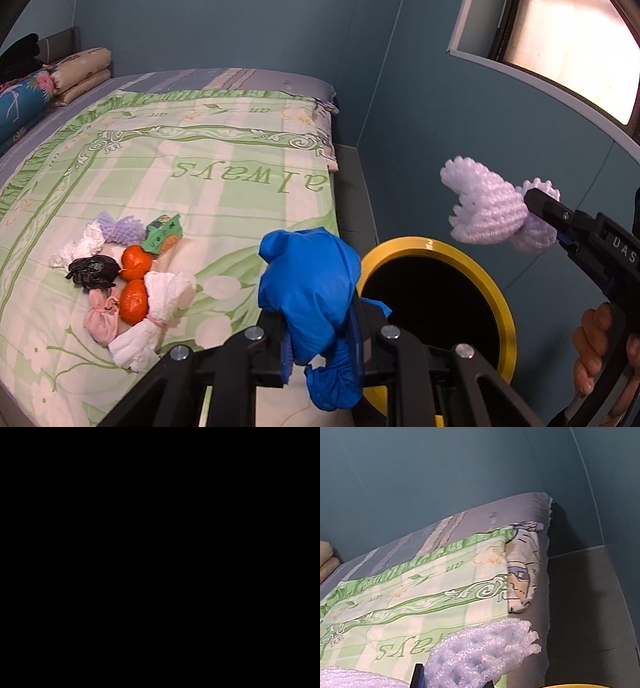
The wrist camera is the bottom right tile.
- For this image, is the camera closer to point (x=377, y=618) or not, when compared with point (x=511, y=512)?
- yep
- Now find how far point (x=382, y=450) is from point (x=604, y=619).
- 169.8 centimeters
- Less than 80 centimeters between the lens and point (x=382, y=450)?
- nope
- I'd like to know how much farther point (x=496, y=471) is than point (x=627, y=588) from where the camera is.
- 59.8 centimeters
